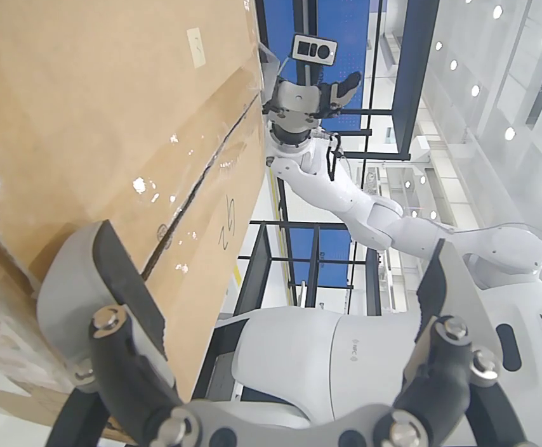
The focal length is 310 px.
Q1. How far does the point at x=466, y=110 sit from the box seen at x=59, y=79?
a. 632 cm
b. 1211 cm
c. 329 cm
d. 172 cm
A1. a

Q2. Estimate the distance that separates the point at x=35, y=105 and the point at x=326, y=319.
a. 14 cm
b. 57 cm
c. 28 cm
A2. b

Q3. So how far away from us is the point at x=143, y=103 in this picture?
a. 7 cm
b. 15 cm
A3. b

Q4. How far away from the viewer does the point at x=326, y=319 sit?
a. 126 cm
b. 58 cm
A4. b

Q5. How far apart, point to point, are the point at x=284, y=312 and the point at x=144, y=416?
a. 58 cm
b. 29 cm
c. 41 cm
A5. a

